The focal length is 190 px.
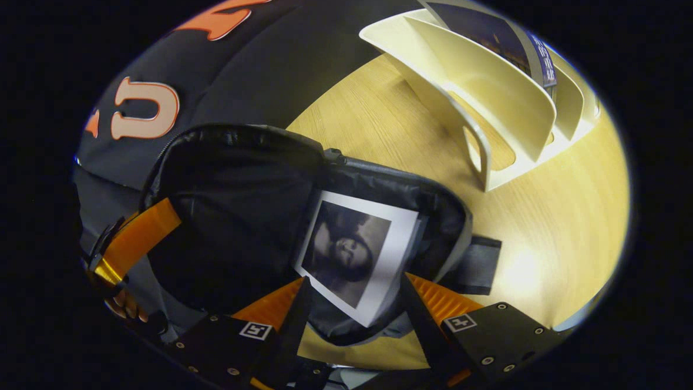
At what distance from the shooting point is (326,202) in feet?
0.948

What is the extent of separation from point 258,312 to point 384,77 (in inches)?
19.42

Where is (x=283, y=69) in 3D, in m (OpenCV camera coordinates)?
(-0.160, -0.372, 0.361)

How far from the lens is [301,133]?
0.513 m

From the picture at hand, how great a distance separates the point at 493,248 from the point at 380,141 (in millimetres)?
253

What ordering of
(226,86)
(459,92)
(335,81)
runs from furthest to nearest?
(335,81), (226,86), (459,92)

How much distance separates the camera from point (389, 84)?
0.335m

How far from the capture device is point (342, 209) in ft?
0.867

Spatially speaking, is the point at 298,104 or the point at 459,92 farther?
the point at 298,104

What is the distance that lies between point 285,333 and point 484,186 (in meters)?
0.242

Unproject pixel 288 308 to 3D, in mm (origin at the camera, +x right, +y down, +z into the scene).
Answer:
(-35, 76, 89)

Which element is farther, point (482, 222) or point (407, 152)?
point (407, 152)

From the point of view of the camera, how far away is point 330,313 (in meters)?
0.222

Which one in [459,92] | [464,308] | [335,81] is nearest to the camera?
[464,308]

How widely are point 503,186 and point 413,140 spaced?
6.13 inches

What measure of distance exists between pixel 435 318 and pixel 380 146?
0.291 m

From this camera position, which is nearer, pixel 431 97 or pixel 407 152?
pixel 431 97

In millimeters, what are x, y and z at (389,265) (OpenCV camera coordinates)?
(49, 89, 193)

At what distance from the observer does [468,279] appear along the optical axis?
0.497 ft

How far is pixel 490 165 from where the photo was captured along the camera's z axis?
122 mm

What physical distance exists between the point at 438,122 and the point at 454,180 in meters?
0.111

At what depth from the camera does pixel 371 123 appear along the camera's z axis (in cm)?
33.8

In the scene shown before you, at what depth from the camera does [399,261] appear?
18.7cm
